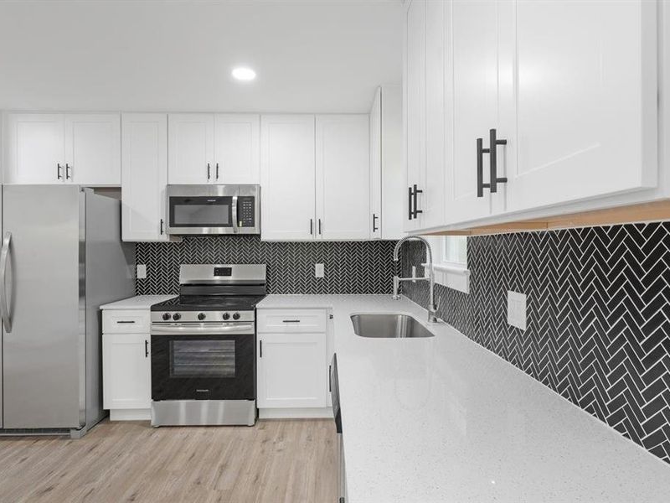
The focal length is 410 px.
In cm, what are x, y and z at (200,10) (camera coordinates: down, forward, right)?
(-111, 187, -62)

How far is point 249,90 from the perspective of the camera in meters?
2.82

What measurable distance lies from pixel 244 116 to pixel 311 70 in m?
0.98

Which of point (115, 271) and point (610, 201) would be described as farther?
point (115, 271)

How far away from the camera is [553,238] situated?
3.89 feet

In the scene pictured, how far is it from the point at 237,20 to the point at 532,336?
6.17ft

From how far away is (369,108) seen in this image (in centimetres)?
320

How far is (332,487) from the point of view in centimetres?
215

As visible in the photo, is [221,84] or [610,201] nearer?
[610,201]

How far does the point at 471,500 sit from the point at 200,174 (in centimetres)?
308

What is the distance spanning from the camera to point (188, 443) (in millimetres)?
2634

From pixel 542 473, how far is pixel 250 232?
9.05ft

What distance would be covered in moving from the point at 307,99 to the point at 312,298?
155 centimetres

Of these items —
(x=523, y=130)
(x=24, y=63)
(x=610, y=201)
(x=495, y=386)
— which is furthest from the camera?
(x=24, y=63)

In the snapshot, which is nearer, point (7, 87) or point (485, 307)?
point (485, 307)

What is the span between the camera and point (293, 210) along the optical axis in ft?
10.8

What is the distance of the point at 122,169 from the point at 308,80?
1.69 m

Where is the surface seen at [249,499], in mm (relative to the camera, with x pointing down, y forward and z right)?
(1250, 2055, -429)

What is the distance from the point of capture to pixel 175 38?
82.9 inches

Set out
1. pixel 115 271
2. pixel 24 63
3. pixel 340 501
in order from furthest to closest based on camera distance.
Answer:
pixel 115 271, pixel 24 63, pixel 340 501

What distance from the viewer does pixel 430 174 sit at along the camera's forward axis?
1325 millimetres

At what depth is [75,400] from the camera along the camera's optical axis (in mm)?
2719

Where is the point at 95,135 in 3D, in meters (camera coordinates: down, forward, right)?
(-0.92, 3.24, -1.91)
